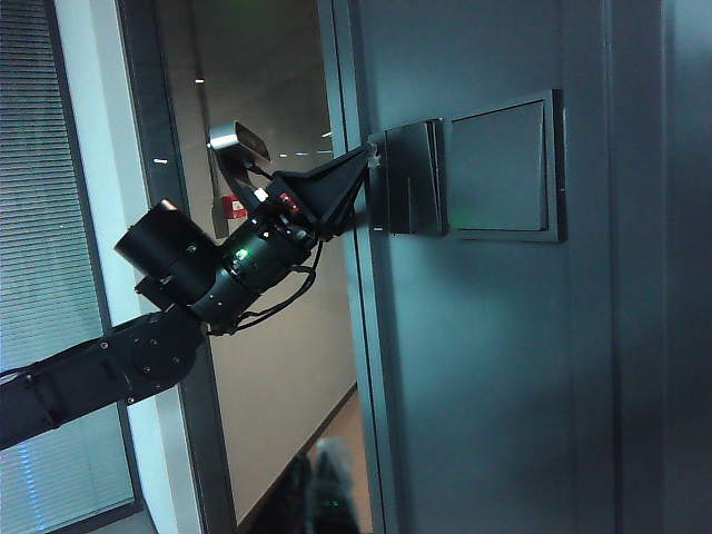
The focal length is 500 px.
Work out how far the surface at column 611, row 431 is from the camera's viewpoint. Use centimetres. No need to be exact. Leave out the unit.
28
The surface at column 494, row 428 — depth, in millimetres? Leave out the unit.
368
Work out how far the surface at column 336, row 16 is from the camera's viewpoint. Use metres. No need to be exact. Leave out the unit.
0.41
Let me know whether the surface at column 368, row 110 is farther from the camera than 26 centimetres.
Yes.
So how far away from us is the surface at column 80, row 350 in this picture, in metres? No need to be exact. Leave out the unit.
0.40
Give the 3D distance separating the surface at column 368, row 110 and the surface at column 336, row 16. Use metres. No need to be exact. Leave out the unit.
0.08
